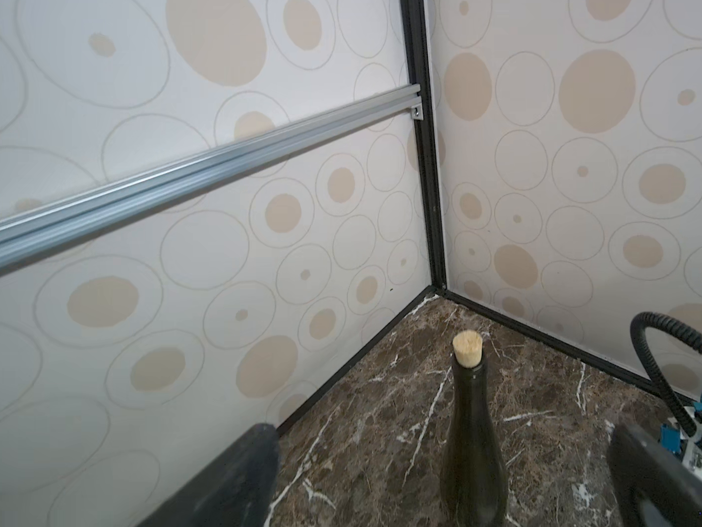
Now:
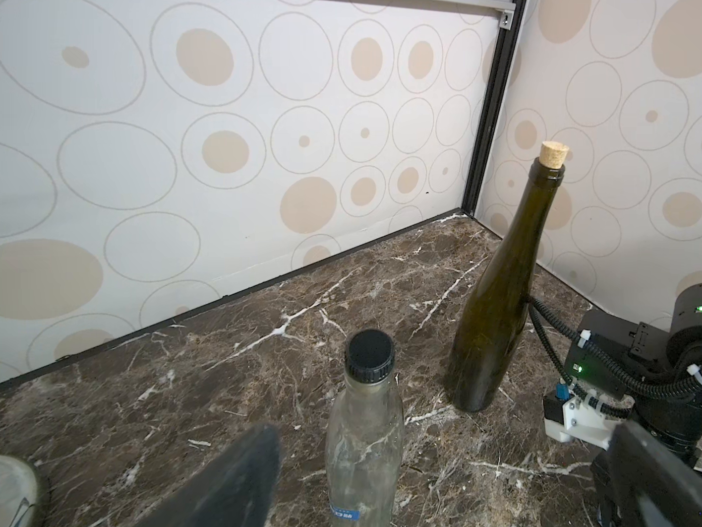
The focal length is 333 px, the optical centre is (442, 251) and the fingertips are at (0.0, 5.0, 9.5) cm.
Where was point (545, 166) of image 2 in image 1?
[465, 367]
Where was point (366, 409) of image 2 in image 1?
out of view
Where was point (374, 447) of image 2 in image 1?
out of view
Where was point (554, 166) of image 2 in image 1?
[472, 365]
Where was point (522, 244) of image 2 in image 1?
[468, 434]
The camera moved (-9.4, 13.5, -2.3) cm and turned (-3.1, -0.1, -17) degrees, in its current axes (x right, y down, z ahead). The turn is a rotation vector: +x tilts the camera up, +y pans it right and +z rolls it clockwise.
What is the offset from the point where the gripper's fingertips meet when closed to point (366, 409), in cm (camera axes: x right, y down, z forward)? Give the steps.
In image 1: out of view, so can't triangulate
Estimated depth ≈ 20.3 cm
Right of the camera ≈ -4.6 cm
Down from the camera ≈ 9.0 cm
Offset = (right, down, depth) - fingertips = (-4.6, 9.0, 20.3) - (0.0, 5.0, 9.5) = (-4.6, 4.0, 10.8) cm
Is that point where the fingertips would close? no
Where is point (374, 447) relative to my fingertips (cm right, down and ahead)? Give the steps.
In image 1: out of view, so can't triangulate
Estimated depth ≈ 22.3 cm
Right of the camera ≈ -4.6 cm
Down from the camera ≈ 12.3 cm
Offset = (right, down, depth) - fingertips = (-4.6, 12.3, 22.3) - (0.0, 5.0, 9.5) = (-4.6, 7.3, 12.8) cm
Is that point where the fingertips would close? no
